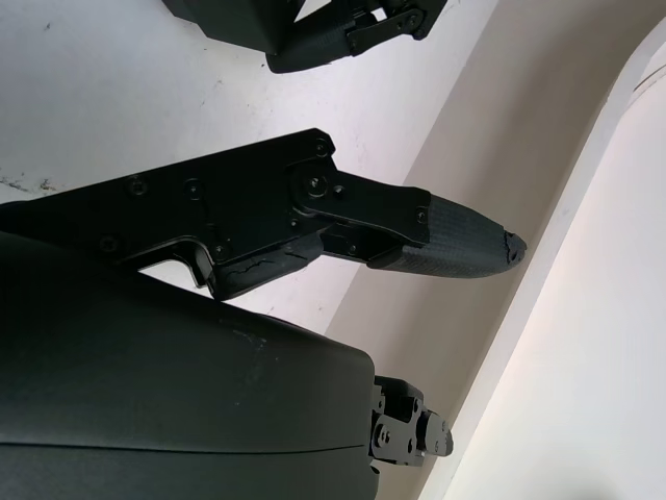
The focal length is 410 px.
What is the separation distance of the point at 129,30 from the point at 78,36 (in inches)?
0.94

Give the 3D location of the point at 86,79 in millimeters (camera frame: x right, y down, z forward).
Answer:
(-111, -75, 176)

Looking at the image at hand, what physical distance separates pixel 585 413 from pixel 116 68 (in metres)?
0.811

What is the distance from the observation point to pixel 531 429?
2.310 feet

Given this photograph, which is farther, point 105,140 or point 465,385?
point 465,385

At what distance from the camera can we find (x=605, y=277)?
2.191ft

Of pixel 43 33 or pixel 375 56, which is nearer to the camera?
pixel 43 33

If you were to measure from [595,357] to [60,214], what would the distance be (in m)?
0.799

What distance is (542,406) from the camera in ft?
2.289

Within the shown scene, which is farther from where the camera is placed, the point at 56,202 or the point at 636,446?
the point at 636,446

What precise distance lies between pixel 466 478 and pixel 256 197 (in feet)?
2.621

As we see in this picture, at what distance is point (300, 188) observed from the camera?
0.085 metres

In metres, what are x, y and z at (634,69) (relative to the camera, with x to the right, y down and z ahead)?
(0.387, -0.240, 0.536)

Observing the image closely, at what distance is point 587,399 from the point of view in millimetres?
691

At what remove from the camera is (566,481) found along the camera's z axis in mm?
706

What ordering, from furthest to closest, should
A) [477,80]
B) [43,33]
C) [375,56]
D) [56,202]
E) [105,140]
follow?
[477,80] → [375,56] → [105,140] → [43,33] → [56,202]

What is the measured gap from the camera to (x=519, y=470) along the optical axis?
0.715 meters

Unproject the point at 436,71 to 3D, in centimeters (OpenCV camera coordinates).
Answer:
(13.0, -24.6, 55.7)

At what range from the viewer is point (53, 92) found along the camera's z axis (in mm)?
167

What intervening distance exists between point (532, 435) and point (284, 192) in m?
0.783

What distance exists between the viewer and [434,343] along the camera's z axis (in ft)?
2.228

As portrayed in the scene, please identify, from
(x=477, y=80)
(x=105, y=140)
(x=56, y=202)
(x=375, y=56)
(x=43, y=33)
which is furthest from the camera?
(x=477, y=80)

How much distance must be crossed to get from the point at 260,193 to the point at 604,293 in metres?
0.745
